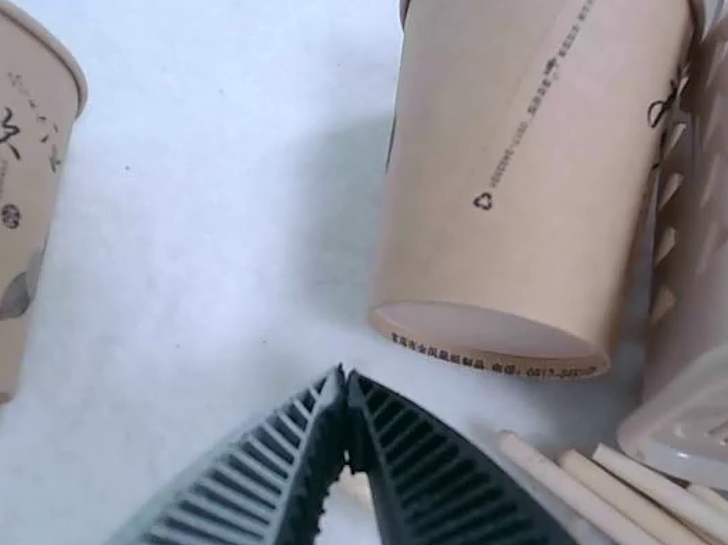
Query: How far does the camera sit from the spot at (274, 370)? A rough figure will do.
Result: 165 millimetres.
Query: From the camera's viewpoint, is the spot at (229, 69) closer in than the spot at (224, 313)? True or false?
Result: False.
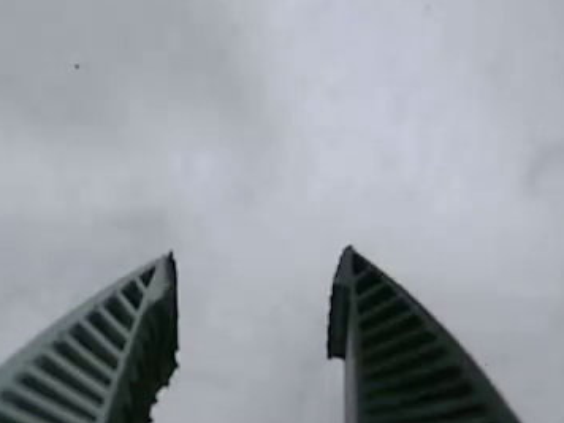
Query: How far does the camera sit from the spot at (461, 384)? A rough figure will do.
Result: 100 millimetres.
Query: From the camera's viewpoint, is the spot at (469, 390) closer in than the spot at (547, 284)? True or false?
Result: True.
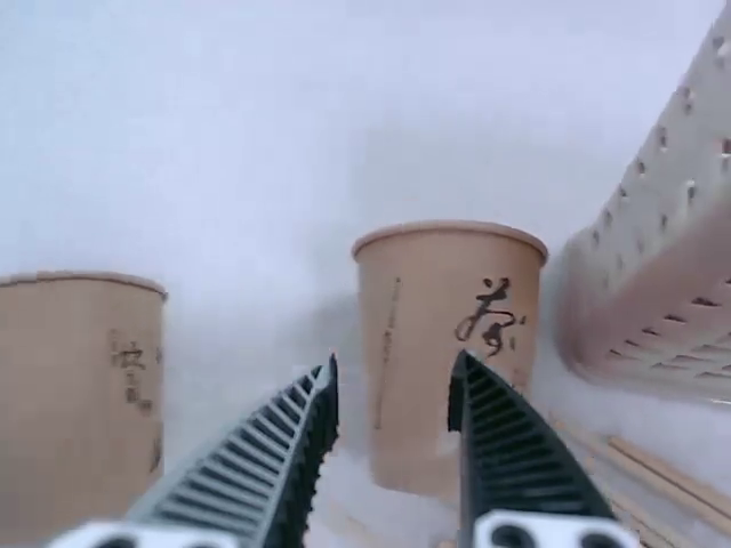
Query: How far does the camera sit from the spot at (266, 183)? A rough figure will do.
Result: 255 millimetres.
